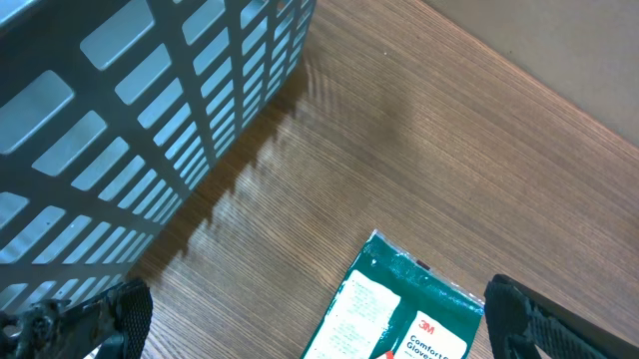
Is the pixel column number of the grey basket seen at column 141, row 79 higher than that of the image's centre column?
no
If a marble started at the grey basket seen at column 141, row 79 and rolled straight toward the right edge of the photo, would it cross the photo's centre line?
yes
